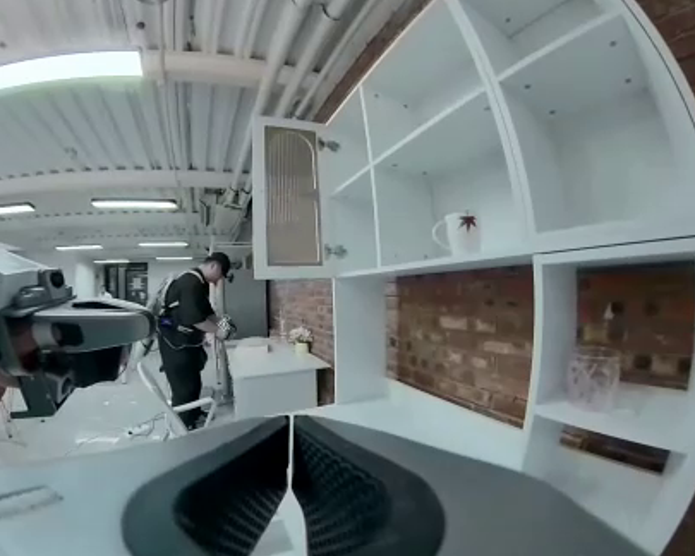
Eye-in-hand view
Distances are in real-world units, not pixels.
Point <275, 193> and point <495, 141> sit about 726 mm from each other.
Out of point <495, 141> and point <405, 302>, closest to the camera is point <495, 141>.
From the camera's viewpoint, the closer of point <275, 193> and point <426, 266> is point <426, 266>.
In camera coordinates, point <349, 150> has a depth of 1072 mm.
